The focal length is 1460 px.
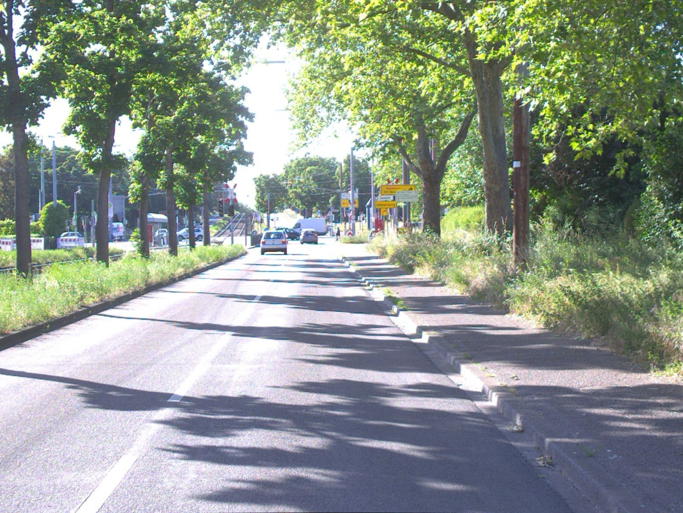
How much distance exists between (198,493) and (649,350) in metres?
8.18

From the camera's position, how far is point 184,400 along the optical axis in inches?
502

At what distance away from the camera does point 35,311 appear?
21012 mm

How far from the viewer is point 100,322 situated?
23.6 metres

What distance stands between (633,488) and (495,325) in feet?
43.3

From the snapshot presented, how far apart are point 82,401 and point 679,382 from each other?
522 cm

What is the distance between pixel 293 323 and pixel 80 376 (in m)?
8.79

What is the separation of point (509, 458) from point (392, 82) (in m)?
29.9

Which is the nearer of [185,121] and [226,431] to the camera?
[226,431]

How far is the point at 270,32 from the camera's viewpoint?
3753cm

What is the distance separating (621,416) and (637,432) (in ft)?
2.92

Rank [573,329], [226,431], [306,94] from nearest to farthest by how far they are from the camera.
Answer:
[226,431], [573,329], [306,94]

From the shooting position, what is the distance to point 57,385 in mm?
14119

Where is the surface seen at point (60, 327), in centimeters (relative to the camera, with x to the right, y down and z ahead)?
(-417, 105, 2167)

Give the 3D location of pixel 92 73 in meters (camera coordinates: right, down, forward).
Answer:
(-5.03, -3.68, 29.51)

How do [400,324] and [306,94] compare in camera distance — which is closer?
[400,324]

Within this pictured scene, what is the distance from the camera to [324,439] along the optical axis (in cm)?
1052

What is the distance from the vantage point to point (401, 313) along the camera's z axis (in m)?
25.9

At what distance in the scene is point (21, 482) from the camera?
28.4 ft

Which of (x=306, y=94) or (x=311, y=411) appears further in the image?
(x=306, y=94)

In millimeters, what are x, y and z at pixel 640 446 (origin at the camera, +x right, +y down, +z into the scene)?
(1932, 1222, 9488)

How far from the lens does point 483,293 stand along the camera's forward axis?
29250 mm

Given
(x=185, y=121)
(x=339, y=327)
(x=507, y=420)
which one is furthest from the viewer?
(x=185, y=121)
